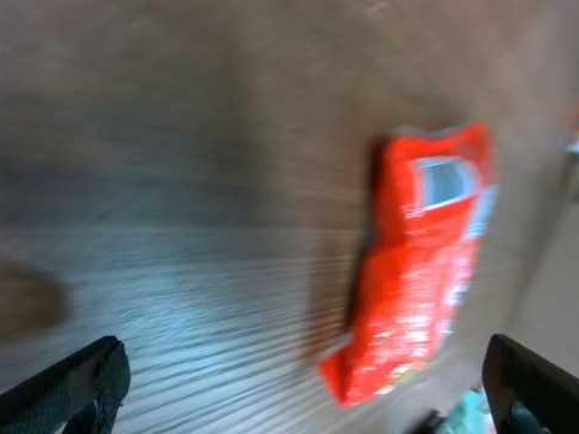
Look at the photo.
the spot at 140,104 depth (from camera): 9.4 centimetres
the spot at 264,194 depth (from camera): 13.4 centimetres
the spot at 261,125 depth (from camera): 12.1 centimetres
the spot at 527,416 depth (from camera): 7.7 centimetres
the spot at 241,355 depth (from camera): 15.8 centimetres
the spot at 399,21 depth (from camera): 15.0 centimetres
